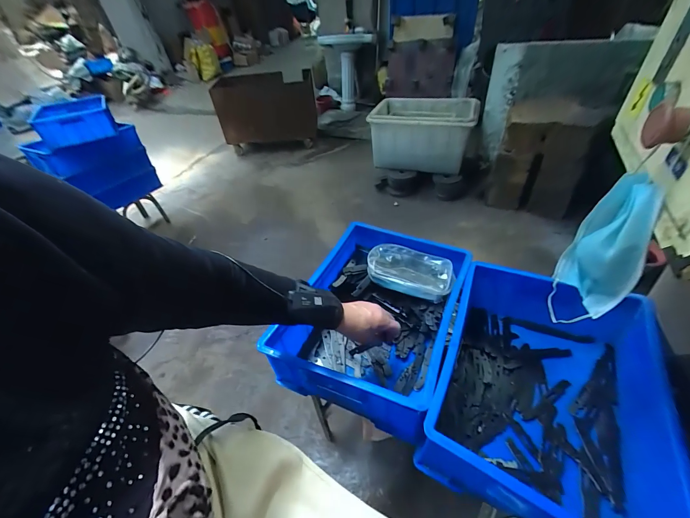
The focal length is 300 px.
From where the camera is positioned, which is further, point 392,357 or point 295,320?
point 392,357

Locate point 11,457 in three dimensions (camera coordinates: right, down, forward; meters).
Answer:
(-0.141, 0.084, 0.128)

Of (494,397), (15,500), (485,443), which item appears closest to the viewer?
(15,500)

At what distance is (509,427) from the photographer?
52.2cm

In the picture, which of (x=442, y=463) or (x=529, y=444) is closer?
(x=442, y=463)

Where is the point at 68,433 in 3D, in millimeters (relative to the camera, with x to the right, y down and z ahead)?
(-135, 85, 147)

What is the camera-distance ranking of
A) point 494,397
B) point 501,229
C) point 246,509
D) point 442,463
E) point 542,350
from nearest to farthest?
point 246,509 → point 442,463 → point 494,397 → point 542,350 → point 501,229

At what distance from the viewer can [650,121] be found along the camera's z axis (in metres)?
0.280

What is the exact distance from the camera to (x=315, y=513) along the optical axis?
344 mm

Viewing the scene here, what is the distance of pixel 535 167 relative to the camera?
5.775 feet

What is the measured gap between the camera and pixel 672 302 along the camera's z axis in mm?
468

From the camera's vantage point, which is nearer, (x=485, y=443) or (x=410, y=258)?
(x=485, y=443)

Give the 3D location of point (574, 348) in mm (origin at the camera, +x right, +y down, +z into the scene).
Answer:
(467, 182, 617)

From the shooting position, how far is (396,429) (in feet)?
1.684

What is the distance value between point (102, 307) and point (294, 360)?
13.63 inches

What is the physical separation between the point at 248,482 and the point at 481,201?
2.103 m

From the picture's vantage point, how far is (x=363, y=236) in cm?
77.8

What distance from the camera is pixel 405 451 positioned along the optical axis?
3.489ft

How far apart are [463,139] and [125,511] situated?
213.0 cm

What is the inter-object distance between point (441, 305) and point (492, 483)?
0.348 metres

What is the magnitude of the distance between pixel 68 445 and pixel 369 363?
535mm

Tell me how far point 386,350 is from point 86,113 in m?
2.164

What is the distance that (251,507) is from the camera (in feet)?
1.016
